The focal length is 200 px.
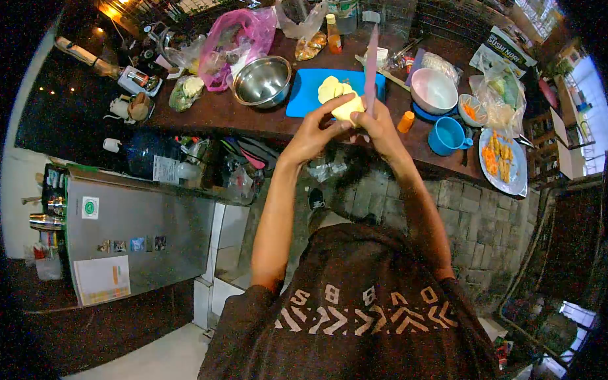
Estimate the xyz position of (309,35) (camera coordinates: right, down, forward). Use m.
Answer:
(0.014, -0.545, 0.561)

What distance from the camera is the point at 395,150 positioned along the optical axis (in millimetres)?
312

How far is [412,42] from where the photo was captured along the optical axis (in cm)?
50.7

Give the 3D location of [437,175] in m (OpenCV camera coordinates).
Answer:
(1.091, -0.131, 1.402)

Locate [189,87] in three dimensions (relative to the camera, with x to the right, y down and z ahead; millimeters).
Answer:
(-484, -435, 672)

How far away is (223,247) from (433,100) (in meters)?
1.400

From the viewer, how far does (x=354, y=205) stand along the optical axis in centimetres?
143.0

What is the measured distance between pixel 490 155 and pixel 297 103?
0.656 m

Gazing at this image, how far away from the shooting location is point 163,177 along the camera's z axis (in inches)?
40.84

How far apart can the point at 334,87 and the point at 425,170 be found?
1.237 metres

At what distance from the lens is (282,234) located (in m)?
0.377

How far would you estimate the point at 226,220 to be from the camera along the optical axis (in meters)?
1.303

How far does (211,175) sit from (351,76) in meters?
1.084

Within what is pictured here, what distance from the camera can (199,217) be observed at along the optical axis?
1.191 metres

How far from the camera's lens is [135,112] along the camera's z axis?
807 millimetres

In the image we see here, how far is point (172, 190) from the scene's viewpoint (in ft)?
3.594
